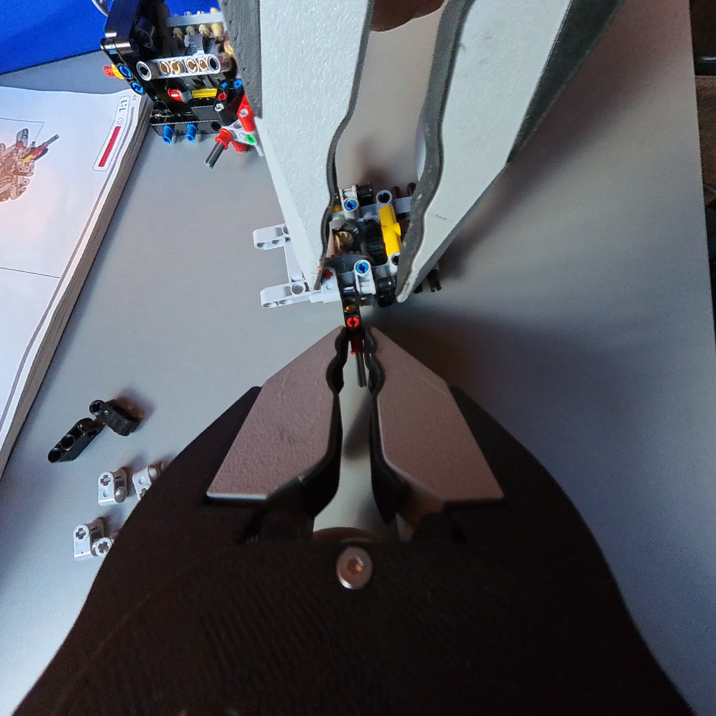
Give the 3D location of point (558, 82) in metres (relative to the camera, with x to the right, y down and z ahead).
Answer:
(0.054, -0.074, 0.080)

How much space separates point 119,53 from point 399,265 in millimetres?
182

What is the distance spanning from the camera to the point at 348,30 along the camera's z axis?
0.072 meters

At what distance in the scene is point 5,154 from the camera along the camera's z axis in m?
0.196

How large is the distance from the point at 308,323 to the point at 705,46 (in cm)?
35.4

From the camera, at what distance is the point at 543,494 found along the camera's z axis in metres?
0.065

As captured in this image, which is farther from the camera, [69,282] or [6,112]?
[6,112]

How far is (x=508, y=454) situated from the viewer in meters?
0.074

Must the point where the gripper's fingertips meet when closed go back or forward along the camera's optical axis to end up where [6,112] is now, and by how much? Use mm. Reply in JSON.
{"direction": "forward", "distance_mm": 52}

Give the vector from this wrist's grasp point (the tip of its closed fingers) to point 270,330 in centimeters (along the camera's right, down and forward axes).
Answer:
(-4.6, 0.0, 0.7)

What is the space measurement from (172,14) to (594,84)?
0.917ft

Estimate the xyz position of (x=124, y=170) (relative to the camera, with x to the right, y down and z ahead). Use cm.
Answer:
(-14.6, -11.7, 18.8)

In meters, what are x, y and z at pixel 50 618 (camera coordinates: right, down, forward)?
(-0.138, 0.117, 0.135)

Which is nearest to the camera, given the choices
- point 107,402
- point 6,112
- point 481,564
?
point 481,564

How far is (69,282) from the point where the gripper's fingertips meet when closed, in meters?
0.164

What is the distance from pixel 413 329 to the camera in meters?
0.154

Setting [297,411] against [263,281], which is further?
[263,281]

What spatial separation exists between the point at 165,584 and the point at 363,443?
9.8cm

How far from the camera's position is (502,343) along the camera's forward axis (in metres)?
0.148

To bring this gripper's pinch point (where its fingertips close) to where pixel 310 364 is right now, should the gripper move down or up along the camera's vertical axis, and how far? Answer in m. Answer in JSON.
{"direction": "down", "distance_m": 0.017}

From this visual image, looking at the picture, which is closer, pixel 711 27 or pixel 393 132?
pixel 393 132

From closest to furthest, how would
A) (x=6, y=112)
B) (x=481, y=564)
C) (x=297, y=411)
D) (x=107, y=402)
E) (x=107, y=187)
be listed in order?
(x=481, y=564) → (x=297, y=411) → (x=107, y=402) → (x=107, y=187) → (x=6, y=112)

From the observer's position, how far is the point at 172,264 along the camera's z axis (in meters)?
0.173

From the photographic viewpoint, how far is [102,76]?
21.2 centimetres

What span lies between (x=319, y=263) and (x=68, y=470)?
0.532 ft

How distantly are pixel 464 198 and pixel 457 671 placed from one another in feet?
0.378

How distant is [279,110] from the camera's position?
0.083m
